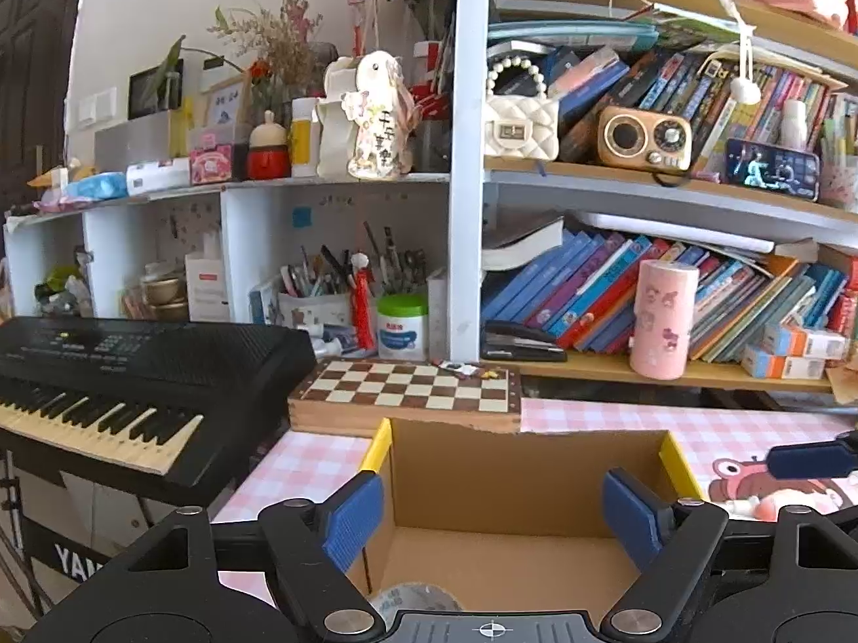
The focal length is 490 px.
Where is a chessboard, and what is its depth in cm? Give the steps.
Pixel: (345, 397)
Opposite edges: (290, 394), (520, 404)
Span in the image = sqrt((520 - 290)**2 + (404 - 394)**2) = 230 px
Actual span ~ 28.4 cm
Distance from the camera = focal length * actual span / span in the image = 490 * 28.4 / 230 = 60.5 cm
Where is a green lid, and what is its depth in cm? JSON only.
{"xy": [392, 305], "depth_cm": 76.6}
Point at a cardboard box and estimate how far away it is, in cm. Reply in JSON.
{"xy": [498, 521], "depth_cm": 41.9}
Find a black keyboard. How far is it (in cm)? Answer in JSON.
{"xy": [159, 411], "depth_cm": 54.5}
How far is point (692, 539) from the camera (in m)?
0.08
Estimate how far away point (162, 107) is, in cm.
79.2
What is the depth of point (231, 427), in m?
0.52
